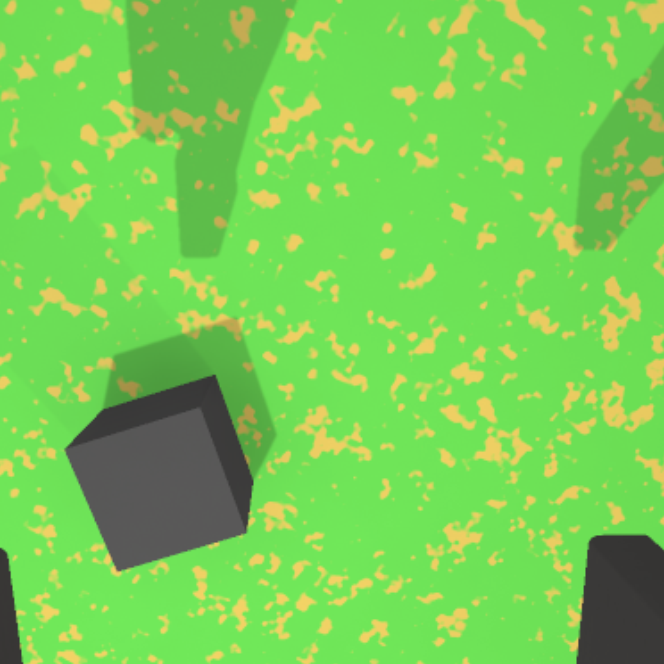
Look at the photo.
When the cube seen at column 163, row 473 and pixel column 386, row 643 are compared by camera distance, the farther is pixel column 386, row 643.
Of pixel column 191, row 452 and pixel column 366, row 184, the shallower in depth is pixel column 191, row 452.
In the real scene, pixel column 191, row 452 and the cube seen at column 163, row 473 are separated by 1.0cm, point to point.
In this image, the depth of pixel column 200, row 589 is roughly 22.1cm.
